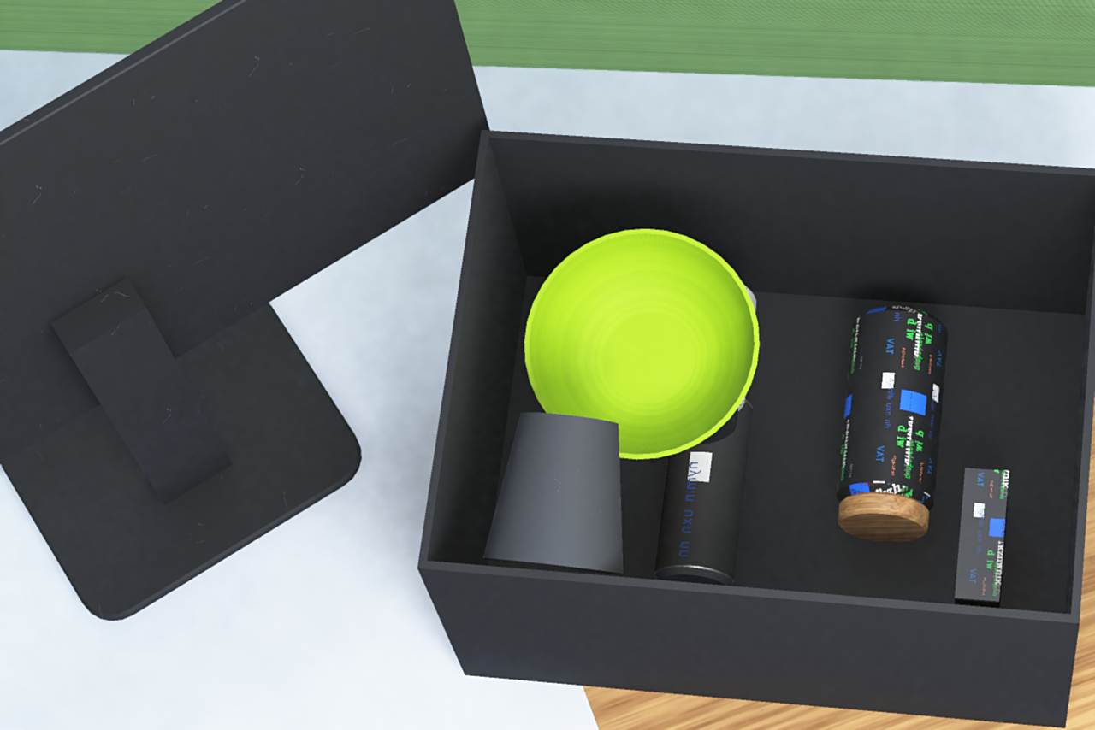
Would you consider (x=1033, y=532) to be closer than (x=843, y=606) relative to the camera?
No

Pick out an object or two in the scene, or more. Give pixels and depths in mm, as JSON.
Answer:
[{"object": "cup", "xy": [560, 496], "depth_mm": 1969}, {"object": "monitor", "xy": [193, 247], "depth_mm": 2027}]

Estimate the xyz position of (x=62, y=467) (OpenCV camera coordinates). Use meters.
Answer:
(-0.338, 0.071, 2.259)

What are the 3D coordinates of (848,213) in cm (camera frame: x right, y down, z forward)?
(19.7, -10.0, 212.4)

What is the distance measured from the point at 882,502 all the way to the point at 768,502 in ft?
0.335

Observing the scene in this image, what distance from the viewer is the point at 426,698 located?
217.5cm

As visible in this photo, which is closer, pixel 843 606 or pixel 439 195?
pixel 843 606

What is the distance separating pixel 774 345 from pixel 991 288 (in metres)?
0.155

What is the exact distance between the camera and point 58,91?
93.99 inches

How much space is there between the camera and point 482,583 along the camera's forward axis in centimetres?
198.8

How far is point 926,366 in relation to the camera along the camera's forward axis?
7.096 ft

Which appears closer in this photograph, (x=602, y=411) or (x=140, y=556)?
(x=602, y=411)

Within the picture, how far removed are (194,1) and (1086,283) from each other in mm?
854

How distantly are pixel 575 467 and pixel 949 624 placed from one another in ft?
0.805

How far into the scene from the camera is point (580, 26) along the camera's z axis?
2.649m

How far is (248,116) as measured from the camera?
1936 millimetres

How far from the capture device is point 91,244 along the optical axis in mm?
1955

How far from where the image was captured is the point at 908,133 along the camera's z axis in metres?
2.299
